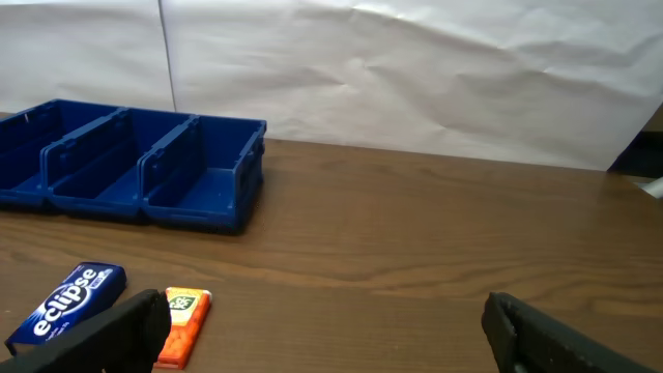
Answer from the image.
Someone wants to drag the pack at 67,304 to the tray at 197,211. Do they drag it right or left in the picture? right
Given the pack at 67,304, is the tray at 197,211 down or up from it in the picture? up
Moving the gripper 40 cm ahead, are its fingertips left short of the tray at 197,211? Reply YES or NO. NO
